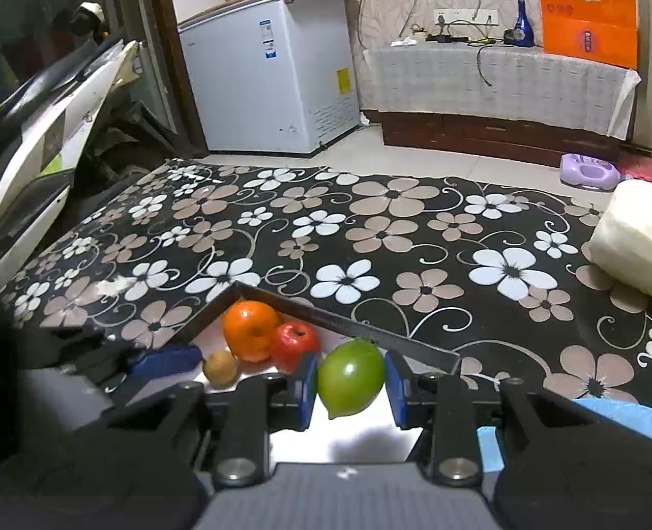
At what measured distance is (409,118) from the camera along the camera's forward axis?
1.70m

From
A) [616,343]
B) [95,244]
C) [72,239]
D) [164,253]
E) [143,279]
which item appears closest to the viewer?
[616,343]

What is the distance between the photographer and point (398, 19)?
68.96 inches

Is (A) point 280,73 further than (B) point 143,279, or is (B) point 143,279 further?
(A) point 280,73

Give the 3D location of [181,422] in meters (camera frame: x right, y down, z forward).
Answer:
(-0.030, 0.033, 0.070)

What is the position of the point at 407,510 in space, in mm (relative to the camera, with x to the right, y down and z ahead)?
(12, 36, 46)

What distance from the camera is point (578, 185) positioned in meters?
1.23

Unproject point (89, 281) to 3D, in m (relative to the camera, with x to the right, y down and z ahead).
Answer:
(-0.298, 0.019, 0.409)

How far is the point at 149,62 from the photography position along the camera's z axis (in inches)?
76.41

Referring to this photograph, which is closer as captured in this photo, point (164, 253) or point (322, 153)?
point (164, 253)

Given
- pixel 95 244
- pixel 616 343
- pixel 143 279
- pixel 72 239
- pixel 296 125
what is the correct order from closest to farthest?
pixel 616 343 < pixel 143 279 < pixel 95 244 < pixel 72 239 < pixel 296 125

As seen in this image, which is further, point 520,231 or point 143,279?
point 143,279

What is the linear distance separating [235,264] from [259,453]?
0.33m

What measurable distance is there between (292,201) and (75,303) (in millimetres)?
299

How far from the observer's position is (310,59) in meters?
1.68

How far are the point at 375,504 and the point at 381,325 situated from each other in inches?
9.15

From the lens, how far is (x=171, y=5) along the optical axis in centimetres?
170.6

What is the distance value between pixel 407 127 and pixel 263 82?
756mm

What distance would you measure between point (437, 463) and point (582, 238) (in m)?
0.35

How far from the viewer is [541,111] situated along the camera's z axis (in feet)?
4.25

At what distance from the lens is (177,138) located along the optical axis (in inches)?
55.52

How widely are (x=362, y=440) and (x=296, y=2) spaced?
1.84m

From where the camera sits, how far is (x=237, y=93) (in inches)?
73.17
